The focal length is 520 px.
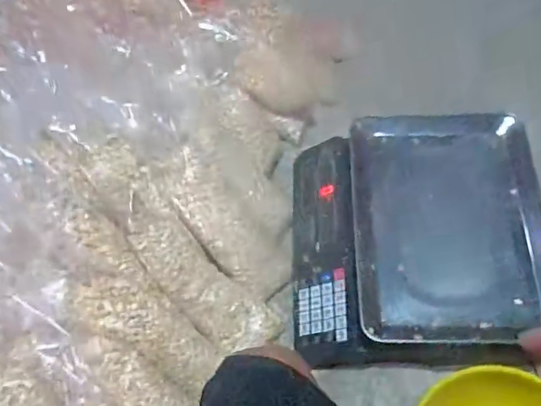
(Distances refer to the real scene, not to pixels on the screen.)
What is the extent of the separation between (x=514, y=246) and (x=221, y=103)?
1.522 ft

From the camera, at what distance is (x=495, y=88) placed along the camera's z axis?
1.195 meters

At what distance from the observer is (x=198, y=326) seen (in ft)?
2.254

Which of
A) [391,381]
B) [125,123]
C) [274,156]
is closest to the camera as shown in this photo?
[391,381]

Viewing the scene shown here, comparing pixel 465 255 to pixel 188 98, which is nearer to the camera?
pixel 465 255

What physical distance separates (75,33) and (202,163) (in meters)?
0.338

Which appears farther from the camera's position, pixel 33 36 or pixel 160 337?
pixel 33 36

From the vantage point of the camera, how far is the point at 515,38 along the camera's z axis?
3.733 feet

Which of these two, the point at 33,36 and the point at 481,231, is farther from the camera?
the point at 33,36

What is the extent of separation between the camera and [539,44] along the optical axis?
1109 mm

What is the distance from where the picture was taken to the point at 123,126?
734mm

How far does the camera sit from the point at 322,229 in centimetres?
74.1

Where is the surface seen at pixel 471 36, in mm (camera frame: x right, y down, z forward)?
(454, -373, 1203)

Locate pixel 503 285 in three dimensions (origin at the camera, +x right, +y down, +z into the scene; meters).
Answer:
(0.291, 0.104, 0.639)

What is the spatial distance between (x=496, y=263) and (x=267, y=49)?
19.07 inches

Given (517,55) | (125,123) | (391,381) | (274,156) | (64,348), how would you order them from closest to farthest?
(64,348) → (391,381) → (125,123) → (274,156) → (517,55)

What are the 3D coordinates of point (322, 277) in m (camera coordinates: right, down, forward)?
(0.071, 0.103, 0.706)

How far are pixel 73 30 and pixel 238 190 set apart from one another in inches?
15.65

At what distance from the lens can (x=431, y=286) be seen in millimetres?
649

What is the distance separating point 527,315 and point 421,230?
0.167 m

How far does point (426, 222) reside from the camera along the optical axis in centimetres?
70.0

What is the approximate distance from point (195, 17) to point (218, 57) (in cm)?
10.7

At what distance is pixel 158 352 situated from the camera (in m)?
0.616
